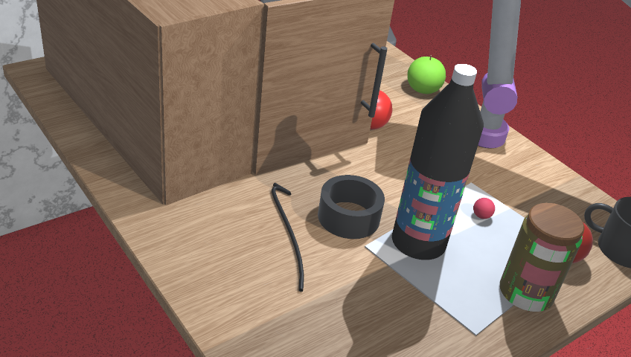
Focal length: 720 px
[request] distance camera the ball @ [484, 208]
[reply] 1183mm.
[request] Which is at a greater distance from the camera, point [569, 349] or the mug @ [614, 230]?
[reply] Point [569, 349].
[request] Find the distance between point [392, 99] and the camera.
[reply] Somewhere near 1476mm.
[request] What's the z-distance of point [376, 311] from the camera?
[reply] It's about 1025mm away.
